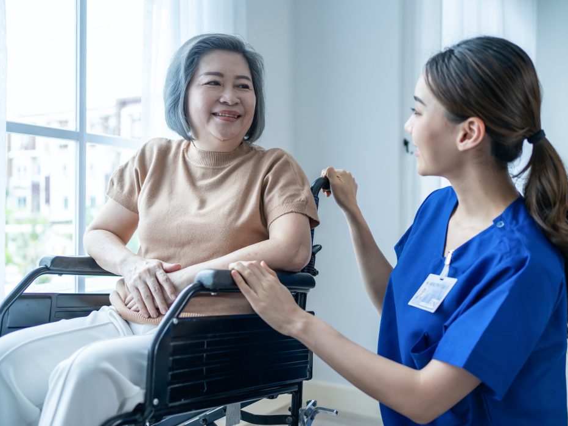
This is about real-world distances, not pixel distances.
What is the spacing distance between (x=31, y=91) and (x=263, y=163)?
38.5 inches

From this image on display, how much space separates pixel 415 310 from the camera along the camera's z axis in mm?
1244

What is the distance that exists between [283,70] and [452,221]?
1.66 meters

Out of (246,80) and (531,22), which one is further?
(531,22)

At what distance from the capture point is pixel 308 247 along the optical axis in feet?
4.79

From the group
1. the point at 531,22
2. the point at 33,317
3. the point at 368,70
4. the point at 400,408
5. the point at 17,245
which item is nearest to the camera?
the point at 400,408

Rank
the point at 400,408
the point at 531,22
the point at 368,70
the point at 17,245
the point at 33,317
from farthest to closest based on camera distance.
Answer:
1. the point at 531,22
2. the point at 368,70
3. the point at 17,245
4. the point at 33,317
5. the point at 400,408

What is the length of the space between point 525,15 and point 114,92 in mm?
3357

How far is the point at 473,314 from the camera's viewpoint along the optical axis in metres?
1.05

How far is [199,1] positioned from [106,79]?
18.3 inches

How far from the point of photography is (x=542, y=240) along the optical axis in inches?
43.8

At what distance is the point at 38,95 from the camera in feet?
6.58

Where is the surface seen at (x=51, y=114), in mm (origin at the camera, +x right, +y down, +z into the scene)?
(-833, -352, 2038)

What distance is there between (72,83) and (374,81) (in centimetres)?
131

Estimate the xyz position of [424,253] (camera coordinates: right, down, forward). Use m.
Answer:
(0.33, 0.10, 1.35)

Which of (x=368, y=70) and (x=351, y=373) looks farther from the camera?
(x=368, y=70)

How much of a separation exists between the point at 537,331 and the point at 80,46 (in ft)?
5.77

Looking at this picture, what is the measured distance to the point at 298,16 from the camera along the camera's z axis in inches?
112

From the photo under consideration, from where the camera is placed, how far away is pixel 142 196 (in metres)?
1.58

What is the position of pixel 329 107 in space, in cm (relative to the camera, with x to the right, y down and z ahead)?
(22, -51, 277)

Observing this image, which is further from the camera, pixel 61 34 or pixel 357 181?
pixel 357 181

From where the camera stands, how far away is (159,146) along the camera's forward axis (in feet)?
5.45

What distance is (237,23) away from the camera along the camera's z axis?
7.72 feet
